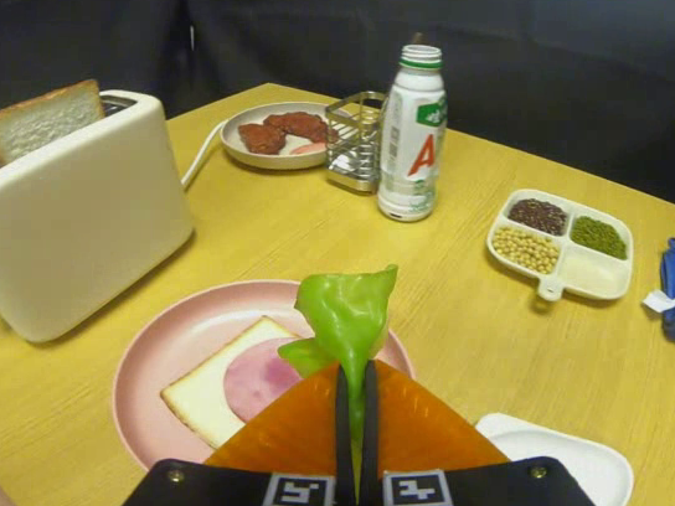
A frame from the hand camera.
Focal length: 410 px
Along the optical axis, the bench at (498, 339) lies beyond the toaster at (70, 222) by five centimetres.
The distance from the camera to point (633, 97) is forty-nine centimetres.
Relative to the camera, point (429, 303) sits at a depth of thirty-five centimetres.
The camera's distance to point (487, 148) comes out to fifty-nine centimetres.
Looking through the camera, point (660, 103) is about forty-six centimetres away.
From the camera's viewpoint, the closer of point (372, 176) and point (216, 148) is point (372, 176).
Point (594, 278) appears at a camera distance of thirty-four centimetres.
